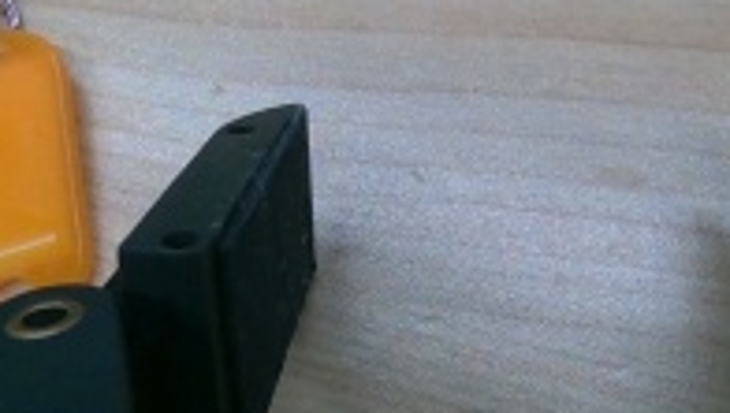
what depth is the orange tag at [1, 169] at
About 0.115 m from the camera.
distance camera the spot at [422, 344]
0.104 m, roughly.
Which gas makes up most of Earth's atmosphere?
Nitrogen
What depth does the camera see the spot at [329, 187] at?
Somewhere near 0.114 m.
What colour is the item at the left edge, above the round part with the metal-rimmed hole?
Orange
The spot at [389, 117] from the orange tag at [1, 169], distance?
About 0.052 m apart.
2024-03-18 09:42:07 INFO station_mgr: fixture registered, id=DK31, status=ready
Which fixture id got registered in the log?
DK31
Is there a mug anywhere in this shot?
No, no mug
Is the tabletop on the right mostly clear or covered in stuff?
Mostly clear
